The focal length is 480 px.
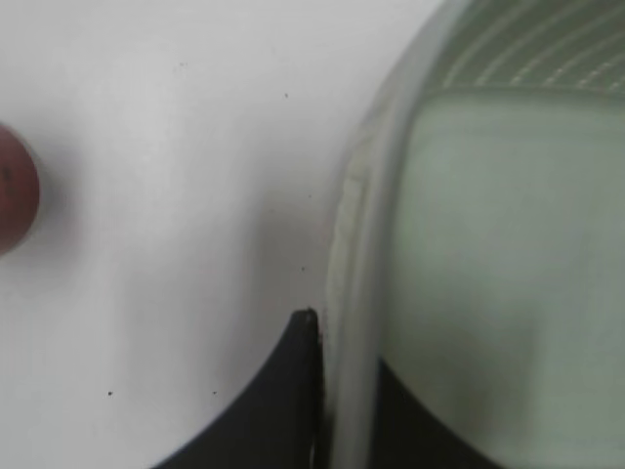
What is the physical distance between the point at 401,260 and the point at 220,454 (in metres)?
0.153

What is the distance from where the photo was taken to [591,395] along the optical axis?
0.738 ft

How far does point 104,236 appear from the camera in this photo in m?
0.199

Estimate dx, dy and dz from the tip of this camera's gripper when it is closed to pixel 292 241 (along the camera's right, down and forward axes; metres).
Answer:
(-0.012, -0.023, 0.087)

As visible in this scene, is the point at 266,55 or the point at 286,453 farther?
the point at 266,55

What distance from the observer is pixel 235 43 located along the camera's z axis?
0.196 meters

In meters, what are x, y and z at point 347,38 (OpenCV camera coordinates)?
(0.013, -0.076, 0.200)

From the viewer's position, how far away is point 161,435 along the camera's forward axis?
0.211m

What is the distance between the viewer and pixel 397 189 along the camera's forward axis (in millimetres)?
203

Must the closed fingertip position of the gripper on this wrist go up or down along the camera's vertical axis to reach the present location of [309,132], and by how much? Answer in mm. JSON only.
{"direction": "up", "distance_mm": 70}

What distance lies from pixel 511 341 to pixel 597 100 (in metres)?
0.111

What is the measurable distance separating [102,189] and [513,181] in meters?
0.172

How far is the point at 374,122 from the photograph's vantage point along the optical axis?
20.1 cm

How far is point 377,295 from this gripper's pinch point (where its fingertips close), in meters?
0.091

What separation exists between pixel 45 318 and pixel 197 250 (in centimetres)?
6.8

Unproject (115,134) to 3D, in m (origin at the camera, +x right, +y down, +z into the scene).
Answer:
(-0.081, -0.035, 0.195)

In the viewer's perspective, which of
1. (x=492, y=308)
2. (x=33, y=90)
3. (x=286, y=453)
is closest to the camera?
(x=286, y=453)

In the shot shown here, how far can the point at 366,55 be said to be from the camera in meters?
0.202

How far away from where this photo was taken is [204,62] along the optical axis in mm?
196

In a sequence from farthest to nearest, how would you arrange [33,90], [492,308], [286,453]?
[492,308], [33,90], [286,453]

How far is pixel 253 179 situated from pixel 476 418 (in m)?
0.146

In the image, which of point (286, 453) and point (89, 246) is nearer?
point (286, 453)

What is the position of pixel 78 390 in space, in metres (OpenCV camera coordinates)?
(-0.100, 0.072, 0.205)

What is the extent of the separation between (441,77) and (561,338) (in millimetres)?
129

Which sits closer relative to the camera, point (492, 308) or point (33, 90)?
point (33, 90)

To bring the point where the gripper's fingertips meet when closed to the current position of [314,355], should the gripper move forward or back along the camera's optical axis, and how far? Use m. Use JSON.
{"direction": "back", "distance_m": 0.022}

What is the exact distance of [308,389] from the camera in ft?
0.282
